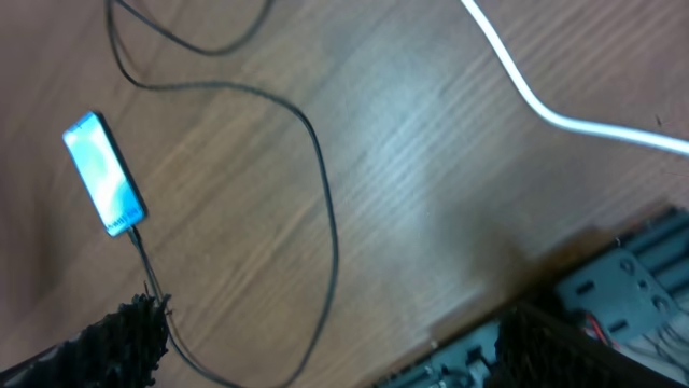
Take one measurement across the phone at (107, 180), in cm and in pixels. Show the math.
Physical size: about 16.1 cm
Edges: (78, 119), (129, 226)
Size in pixels = sqrt((129 - 78)^2 + (226 - 119)^2) = 119 px
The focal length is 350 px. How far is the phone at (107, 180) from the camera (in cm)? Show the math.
Depth = focal length * physical size / size in pixels = 350 * 16.1 / 119 = 47.4 cm
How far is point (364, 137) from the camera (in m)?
0.362
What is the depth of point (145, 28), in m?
0.428
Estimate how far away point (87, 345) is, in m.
0.068
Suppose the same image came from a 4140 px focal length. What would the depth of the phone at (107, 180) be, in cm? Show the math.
Depth = focal length * physical size / size in pixels = 4140 * 16.1 / 119 = 560.1 cm
